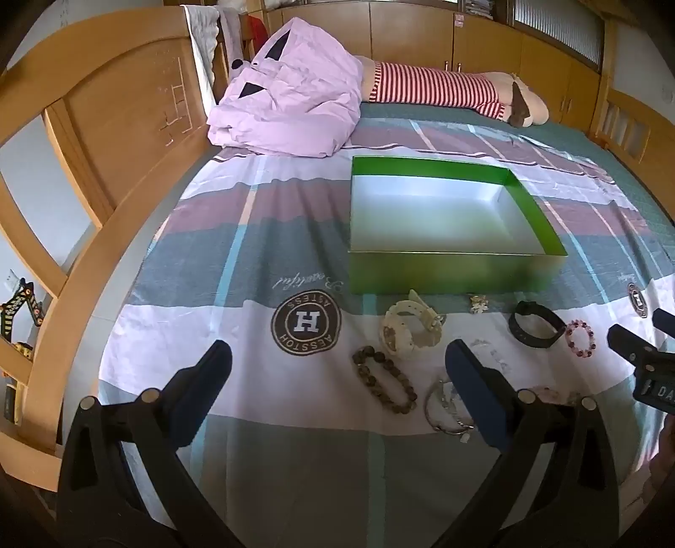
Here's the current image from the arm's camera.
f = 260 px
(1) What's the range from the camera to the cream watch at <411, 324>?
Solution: 0.268 m.
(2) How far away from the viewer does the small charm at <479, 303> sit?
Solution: 0.268 m.
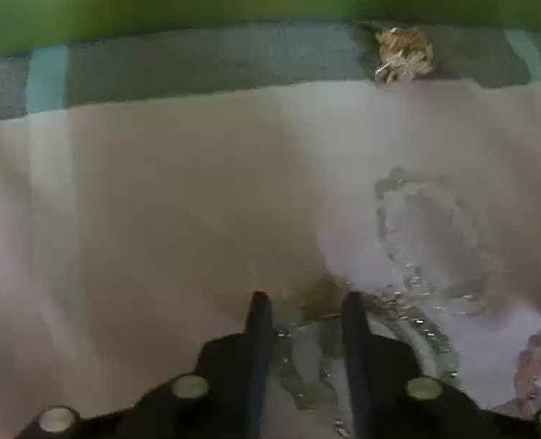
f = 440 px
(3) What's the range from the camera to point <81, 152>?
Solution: 0.135 m.
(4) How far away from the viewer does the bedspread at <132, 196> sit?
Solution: 0.135 m.
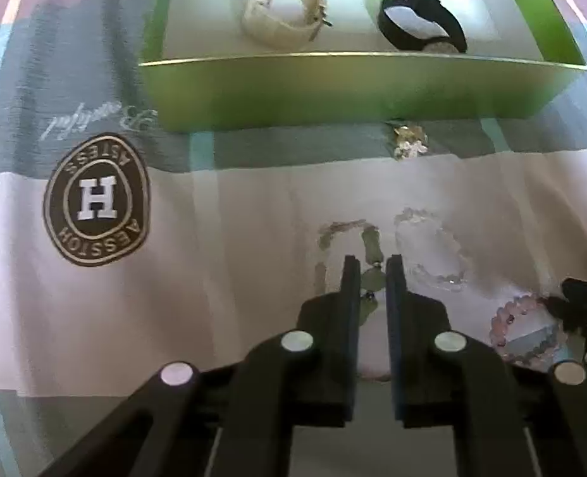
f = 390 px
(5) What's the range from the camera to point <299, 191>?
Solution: 0.226 m.
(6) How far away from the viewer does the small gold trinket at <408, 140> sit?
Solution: 0.231 m.
